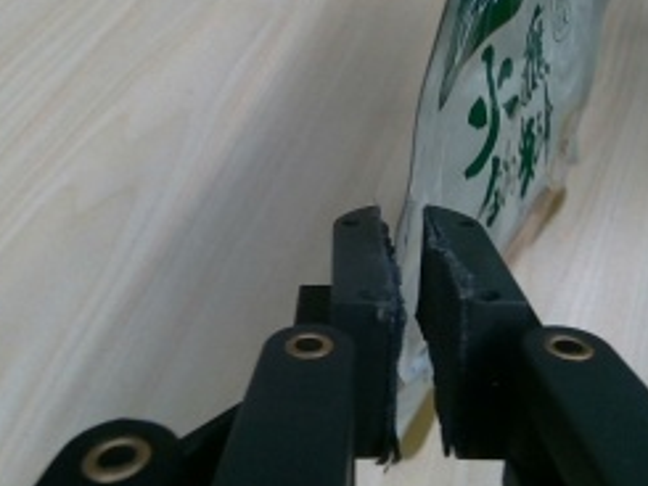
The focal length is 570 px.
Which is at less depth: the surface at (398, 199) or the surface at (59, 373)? the surface at (59, 373)
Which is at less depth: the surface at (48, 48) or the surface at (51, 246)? the surface at (51, 246)
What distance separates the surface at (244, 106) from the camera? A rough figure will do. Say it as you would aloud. twenty-five centimetres
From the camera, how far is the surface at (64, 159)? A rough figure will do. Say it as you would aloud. twenty-three centimetres
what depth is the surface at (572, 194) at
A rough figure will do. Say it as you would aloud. twenty-five centimetres
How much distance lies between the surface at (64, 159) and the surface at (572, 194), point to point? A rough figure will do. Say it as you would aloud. twenty-two centimetres
